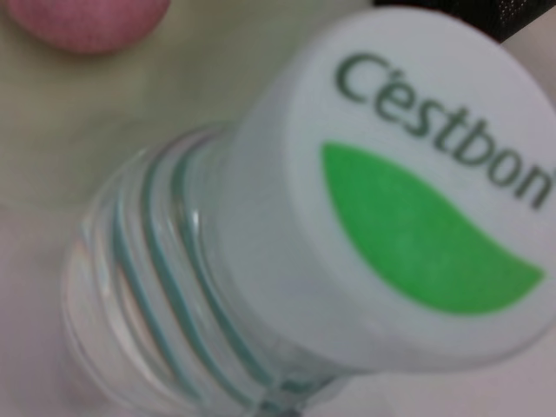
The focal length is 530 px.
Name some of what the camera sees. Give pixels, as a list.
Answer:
- bottle cap (408, 182)

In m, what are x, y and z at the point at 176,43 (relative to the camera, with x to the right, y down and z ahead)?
(-0.043, -0.075, 0.238)

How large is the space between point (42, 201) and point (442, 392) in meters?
0.191

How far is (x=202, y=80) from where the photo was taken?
0.239 m

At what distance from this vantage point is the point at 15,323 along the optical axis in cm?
19.1

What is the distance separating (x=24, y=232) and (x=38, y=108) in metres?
0.050

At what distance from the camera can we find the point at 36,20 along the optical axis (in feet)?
0.641

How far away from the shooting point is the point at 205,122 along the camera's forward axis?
23.4 cm

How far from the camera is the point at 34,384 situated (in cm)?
18.9

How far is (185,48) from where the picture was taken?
239mm

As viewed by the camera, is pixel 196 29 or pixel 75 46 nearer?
pixel 75 46

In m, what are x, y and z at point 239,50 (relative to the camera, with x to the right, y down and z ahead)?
(-0.015, -0.075, 0.249)

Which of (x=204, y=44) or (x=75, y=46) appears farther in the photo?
(x=204, y=44)

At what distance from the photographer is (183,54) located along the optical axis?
0.782 feet

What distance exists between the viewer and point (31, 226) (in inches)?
7.85

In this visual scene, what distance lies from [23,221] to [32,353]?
0.158 ft

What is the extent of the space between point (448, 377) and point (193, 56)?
0.188 meters

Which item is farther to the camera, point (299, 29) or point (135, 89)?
point (299, 29)
